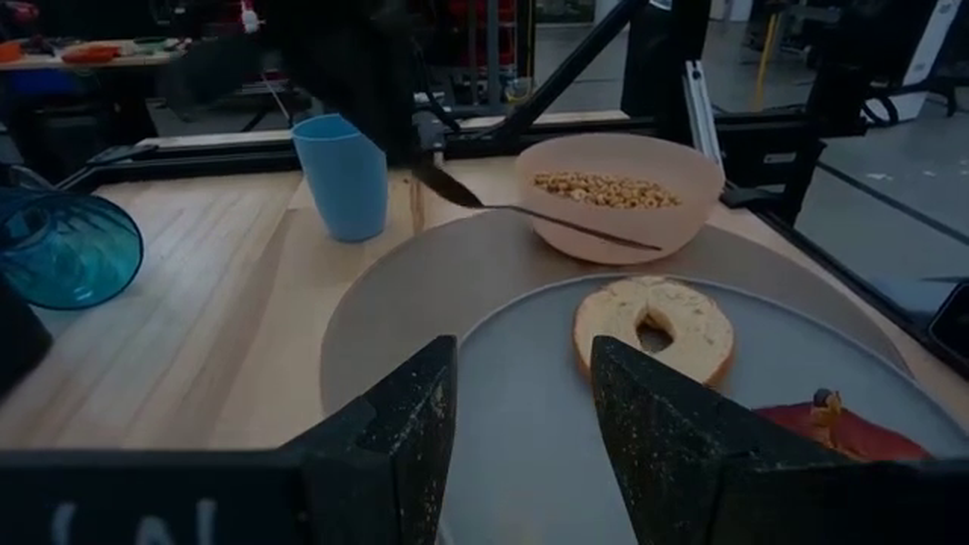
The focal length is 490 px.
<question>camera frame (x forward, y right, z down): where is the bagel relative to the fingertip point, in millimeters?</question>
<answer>216, 99, -2</answer>
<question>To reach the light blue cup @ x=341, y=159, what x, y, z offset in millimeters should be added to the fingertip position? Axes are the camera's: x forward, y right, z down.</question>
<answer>293, -131, -116</answer>
